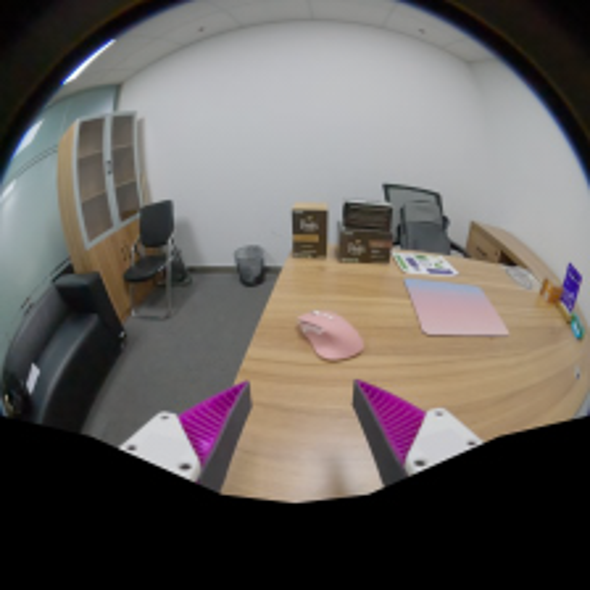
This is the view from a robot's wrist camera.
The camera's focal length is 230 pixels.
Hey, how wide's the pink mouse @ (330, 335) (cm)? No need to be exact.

About 9 cm.

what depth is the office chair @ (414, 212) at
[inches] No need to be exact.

I'd estimate 46 in.

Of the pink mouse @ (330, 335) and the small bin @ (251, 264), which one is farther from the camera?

That's the small bin.

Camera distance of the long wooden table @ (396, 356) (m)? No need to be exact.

Estimated at 0.35 m.

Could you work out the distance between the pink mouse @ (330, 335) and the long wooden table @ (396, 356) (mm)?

About 118 mm.

